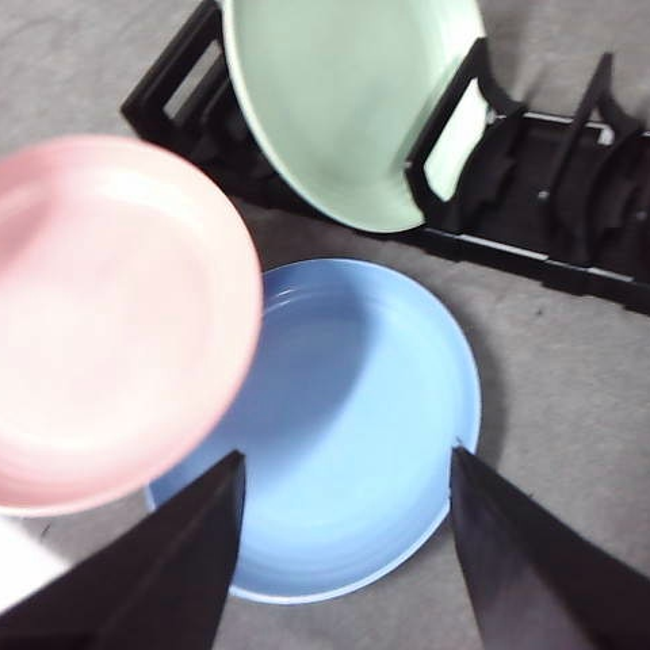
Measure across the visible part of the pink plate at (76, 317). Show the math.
Actual span ≈ 19.2 cm
Edge pixels: (81, 136), (81, 509)
Apparent span = 509 − 136 = 373 px
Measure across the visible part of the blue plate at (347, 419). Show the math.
Actual span ≈ 19.2 cm
Edge pixels: (243, 598), (417, 283)
Apparent span = √((417 − 243)² + (598 − 283)²) = 360 px
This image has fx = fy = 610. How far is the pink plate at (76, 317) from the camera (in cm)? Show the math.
Depth = focal length × actual span / apparent span = 610 × 19.2 / 373 = 31.4 cm
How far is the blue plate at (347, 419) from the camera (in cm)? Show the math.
Depth = focal length × actual span / apparent span = 610 × 19.2 / 360 = 32.5 cm
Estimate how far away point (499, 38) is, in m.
0.476
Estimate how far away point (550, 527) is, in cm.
8.8
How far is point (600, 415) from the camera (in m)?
0.325
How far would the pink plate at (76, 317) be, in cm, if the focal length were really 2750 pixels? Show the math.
Depth = focal length × actual span / apparent span = 2750 × 19.2 / 373 = 141.6 cm
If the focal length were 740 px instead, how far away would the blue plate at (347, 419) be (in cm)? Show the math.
Depth = focal length × actual span / apparent span = 740 × 19.2 / 360 = 39.5 cm
